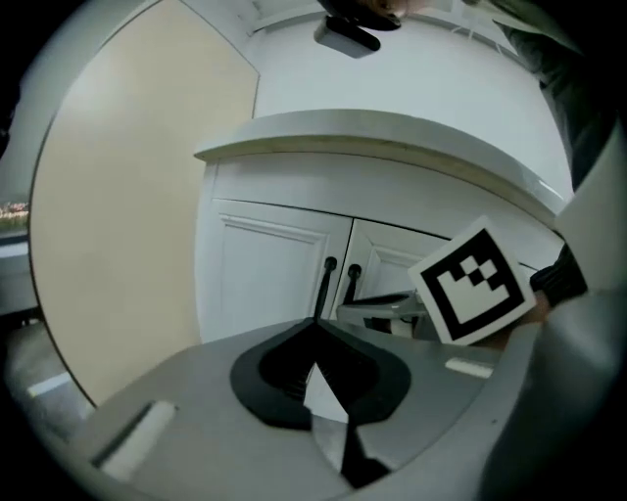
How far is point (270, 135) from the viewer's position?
0.17 meters

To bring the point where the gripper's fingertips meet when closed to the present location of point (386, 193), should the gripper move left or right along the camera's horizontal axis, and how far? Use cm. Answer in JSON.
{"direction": "right", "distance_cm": 9.1}

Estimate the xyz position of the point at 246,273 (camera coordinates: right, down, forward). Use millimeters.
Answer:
(-128, 48, 267)

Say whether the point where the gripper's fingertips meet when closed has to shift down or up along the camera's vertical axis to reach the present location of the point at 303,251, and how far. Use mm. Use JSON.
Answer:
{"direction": "up", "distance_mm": 48}

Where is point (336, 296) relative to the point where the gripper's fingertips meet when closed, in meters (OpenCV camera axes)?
(0.028, 0.021, 0.114)

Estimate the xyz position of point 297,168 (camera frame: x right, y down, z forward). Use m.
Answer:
(-0.025, -0.123, 0.211)

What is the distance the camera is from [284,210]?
0.23 metres

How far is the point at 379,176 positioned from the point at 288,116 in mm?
149

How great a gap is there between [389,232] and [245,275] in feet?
0.85

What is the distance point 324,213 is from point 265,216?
101mm

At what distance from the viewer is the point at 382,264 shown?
7.90 inches

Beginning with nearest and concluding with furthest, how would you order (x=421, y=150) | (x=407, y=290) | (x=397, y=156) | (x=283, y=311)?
(x=421, y=150)
(x=397, y=156)
(x=407, y=290)
(x=283, y=311)

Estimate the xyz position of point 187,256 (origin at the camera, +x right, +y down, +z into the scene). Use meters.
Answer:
(-0.476, 0.032, 0.461)

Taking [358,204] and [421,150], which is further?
[358,204]

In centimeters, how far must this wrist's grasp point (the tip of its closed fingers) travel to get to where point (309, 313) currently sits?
14.2

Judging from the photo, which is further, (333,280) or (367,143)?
(333,280)

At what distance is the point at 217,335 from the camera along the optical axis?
1.061ft

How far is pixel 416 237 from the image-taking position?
0.18 metres

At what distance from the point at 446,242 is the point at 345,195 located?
16.0 centimetres

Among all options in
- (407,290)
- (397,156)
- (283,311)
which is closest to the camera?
(397,156)

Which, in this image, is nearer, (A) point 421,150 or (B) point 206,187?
(A) point 421,150

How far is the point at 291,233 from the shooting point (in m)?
0.23

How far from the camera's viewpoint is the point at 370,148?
6.05 inches

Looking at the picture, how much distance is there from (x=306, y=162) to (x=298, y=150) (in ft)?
0.07

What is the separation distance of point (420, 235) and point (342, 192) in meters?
0.13

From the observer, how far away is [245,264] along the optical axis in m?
0.27

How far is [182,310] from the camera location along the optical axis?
1.443 ft
